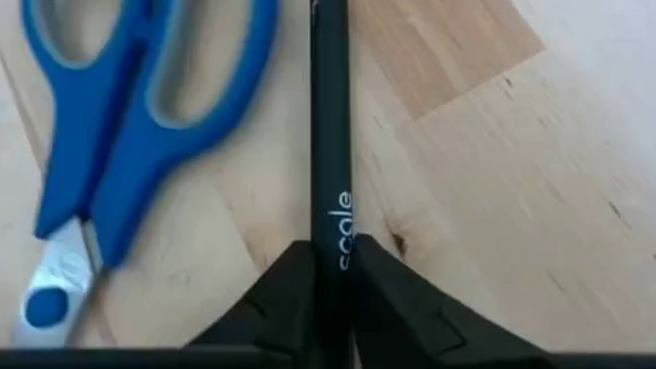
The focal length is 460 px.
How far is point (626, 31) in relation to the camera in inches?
3.53

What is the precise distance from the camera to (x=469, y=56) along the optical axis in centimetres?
9.2

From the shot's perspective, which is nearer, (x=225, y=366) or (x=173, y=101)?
(x=225, y=366)

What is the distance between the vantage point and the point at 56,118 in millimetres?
93

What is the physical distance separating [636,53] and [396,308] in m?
0.067

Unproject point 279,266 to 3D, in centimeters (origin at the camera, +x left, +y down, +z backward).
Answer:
(0.9, 1.5, -8.4)

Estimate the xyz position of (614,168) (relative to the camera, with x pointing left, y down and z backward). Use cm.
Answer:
(-5.1, -0.3, -8.5)

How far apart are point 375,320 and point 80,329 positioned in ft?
0.198

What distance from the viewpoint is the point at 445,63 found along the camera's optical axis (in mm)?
92

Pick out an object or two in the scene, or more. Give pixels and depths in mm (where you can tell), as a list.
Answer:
- black pen (328, 122): 93 mm
- scissors (128, 108)

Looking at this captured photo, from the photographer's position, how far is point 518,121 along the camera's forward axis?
88 mm

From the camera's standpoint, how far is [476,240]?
0.279 feet

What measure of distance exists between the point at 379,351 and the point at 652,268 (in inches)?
1.92

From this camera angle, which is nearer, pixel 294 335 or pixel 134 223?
pixel 294 335

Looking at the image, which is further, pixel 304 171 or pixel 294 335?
pixel 304 171

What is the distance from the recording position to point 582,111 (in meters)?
0.087

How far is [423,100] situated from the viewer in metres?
0.092
